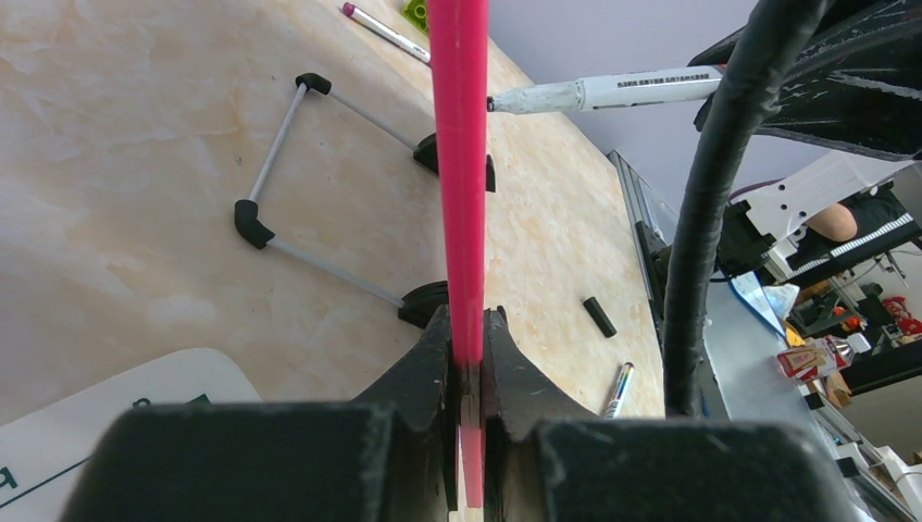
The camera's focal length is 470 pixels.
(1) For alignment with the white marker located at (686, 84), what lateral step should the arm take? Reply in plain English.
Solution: 0.071 m to the right, approximately.
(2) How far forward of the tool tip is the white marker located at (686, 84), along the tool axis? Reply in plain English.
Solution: 0.062 m forward.
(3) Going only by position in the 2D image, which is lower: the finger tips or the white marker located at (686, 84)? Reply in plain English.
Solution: The finger tips are lower in the 2D image.
